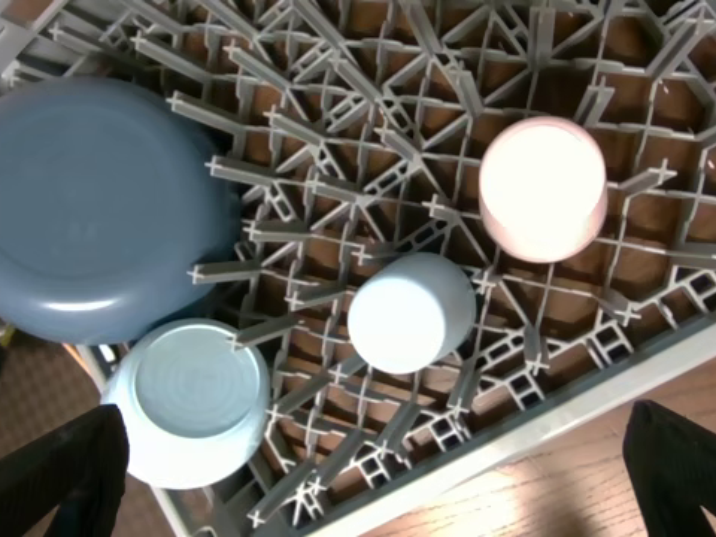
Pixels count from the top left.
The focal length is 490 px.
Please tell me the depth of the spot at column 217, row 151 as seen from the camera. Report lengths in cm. 37.4
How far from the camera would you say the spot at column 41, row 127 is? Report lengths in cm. 32.7
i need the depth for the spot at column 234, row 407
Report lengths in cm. 33.3
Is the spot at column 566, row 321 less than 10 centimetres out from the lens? No.
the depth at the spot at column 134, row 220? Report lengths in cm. 33.0
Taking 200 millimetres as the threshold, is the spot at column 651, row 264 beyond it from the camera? Yes.
